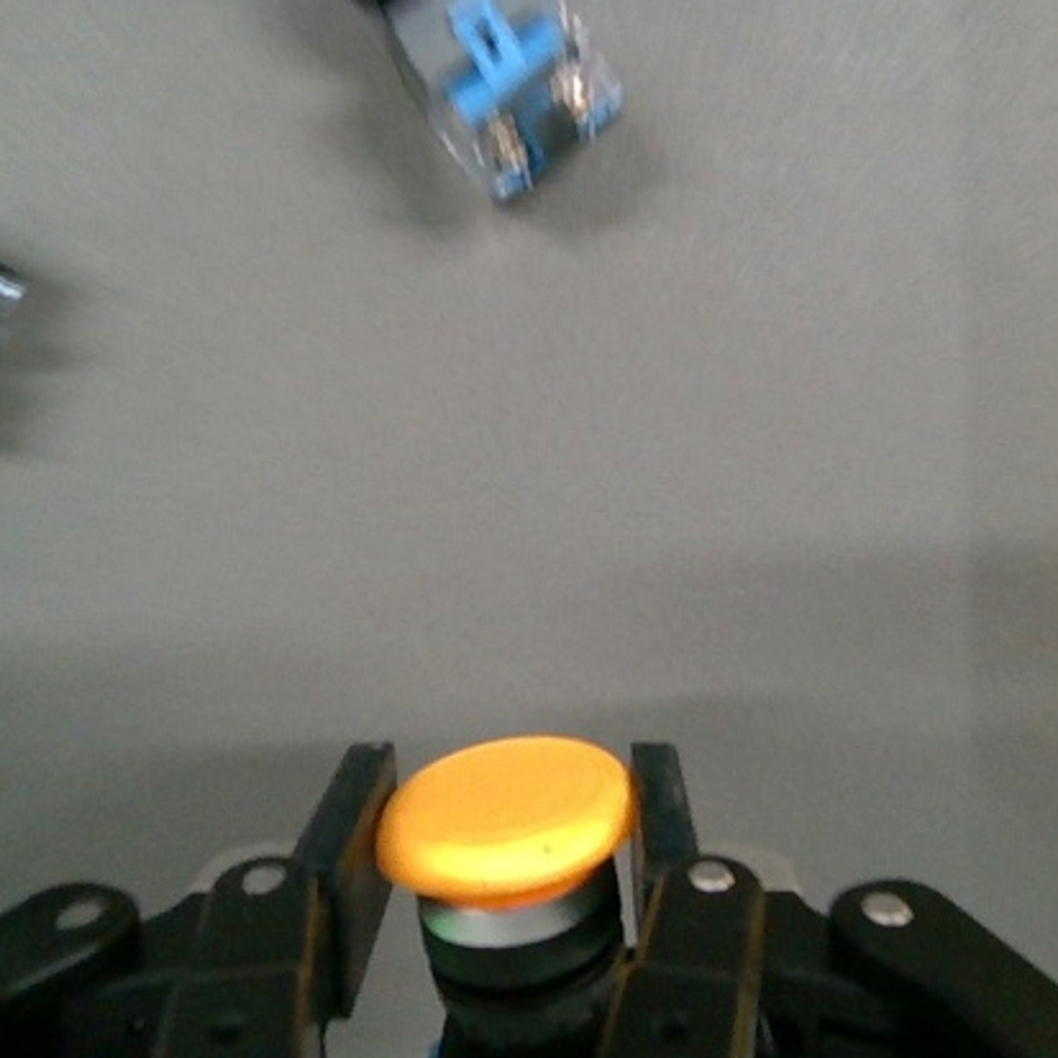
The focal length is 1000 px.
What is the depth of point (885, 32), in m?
0.223
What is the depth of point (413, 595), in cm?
22.8
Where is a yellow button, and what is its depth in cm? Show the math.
Position in the image: (505, 821)
Endpoints: (378, 845), (634, 802)
Apparent size = sqrt((634 - 378)**2 + (845 - 802)**2) = 260 px
Physical size ~ 3.6 cm
Distance from the camera = focal length * physical size / apparent size = 1000 * 3.6 / 260 = 13.8 cm
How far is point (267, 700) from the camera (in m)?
0.227
